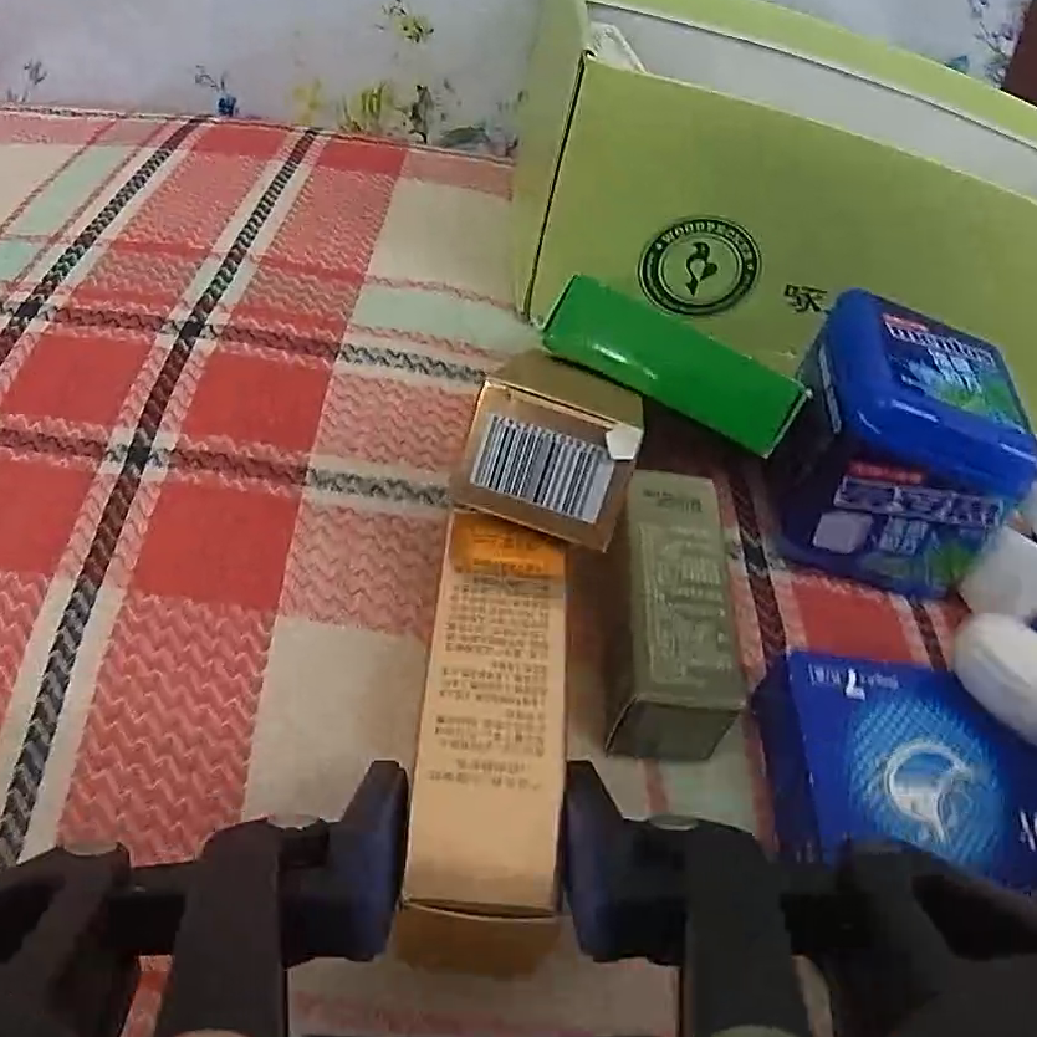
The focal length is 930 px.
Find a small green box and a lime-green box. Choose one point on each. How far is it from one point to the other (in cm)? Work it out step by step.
Small green box: pixel (677, 691), depth: about 16.8 cm
Lime-green box: pixel (731, 158), depth: about 22.8 cm
Gap across the image: about 13.7 cm
Depth gap = 22.8 - 16.8 = 6.0 cm
Total distance = sqrt(gap across the image^2 + depth gap^2) = sqrt(13.7^2 + 6.0^2) = 15.0 cm
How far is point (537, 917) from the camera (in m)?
0.12
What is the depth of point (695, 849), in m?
0.10
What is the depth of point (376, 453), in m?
0.23
